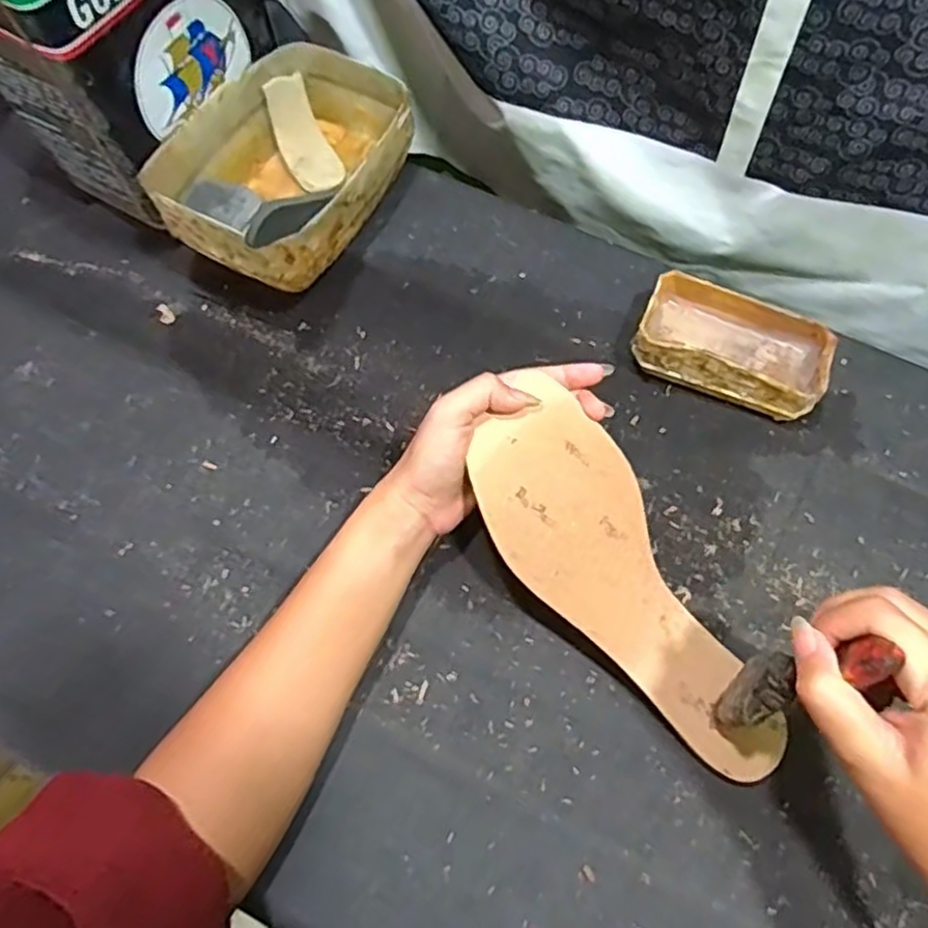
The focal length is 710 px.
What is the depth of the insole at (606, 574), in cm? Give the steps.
Opposite edges: (500, 373), (750, 783)
True size ~ 25.9 cm
Apparent size = sqrt((750 - 500)**2 + (783 - 373)**2) = 480 px
Distance = focal length * true size / apparent size = 710 * 25.9 / 480 = 38.3 cm
